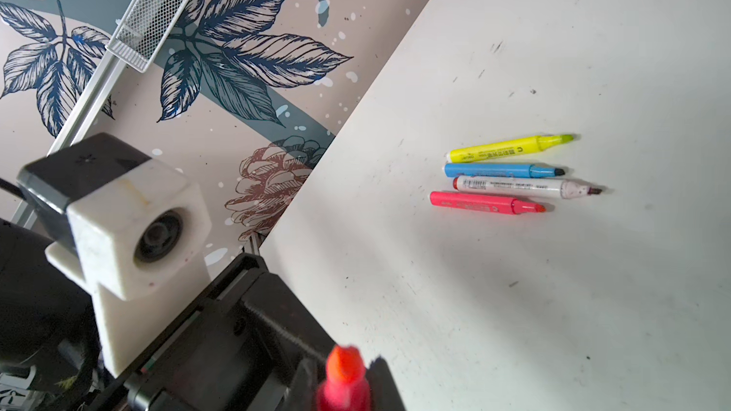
the yellow pen located at (x=530, y=145) sideways correction: right by 0.180 metres
required lateral move for the white pen located at (x=494, y=185): right
the blue pen located at (x=455, y=169) lateral position vs fingertips: right by 0.128 metres
forward distance from the gripper tips along the tool axis to the yellow pen located at (x=530, y=145): 0.229 metres
